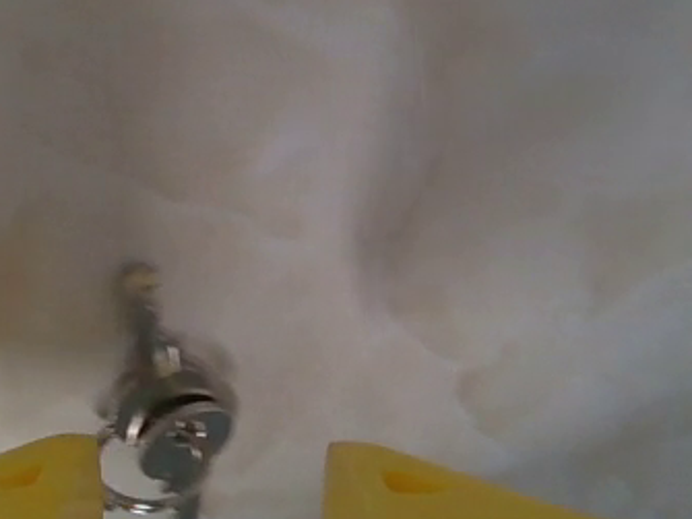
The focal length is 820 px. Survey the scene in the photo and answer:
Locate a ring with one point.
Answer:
(139,474)

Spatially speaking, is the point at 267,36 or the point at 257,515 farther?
the point at 257,515

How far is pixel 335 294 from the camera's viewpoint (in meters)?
0.109

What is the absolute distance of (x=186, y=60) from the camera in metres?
0.080

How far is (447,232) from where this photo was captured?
0.363 feet

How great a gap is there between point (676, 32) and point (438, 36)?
0.108 ft

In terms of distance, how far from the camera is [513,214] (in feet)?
0.371

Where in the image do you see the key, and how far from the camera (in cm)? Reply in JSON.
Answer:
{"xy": [164, 412], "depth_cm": 10.6}

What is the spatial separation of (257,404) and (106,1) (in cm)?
6.3

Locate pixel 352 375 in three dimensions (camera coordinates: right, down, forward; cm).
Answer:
(0.0, 1.6, 12.1)

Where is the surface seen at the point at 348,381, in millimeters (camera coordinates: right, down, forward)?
(0, 17, 121)

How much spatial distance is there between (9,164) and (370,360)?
0.200ft

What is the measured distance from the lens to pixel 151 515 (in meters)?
0.124

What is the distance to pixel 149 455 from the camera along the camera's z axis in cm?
10.9

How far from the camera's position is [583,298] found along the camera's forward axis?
13.1 cm

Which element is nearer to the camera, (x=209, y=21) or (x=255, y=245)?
(x=209, y=21)

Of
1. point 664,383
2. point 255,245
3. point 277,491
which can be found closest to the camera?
point 255,245

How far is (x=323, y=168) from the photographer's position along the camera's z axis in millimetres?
96

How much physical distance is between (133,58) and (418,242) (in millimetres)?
47
